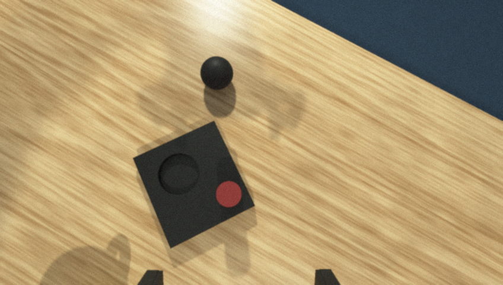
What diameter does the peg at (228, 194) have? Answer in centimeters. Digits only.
2.1
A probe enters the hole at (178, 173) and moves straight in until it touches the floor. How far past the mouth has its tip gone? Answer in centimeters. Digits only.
0.8
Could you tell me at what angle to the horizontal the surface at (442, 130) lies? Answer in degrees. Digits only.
0
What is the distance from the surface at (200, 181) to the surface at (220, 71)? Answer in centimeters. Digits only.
10.5
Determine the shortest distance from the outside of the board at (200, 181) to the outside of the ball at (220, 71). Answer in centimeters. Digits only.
3.2
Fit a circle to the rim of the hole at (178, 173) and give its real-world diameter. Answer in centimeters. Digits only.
3.9
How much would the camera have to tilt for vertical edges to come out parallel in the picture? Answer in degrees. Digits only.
79
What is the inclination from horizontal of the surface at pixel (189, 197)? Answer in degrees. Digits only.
0
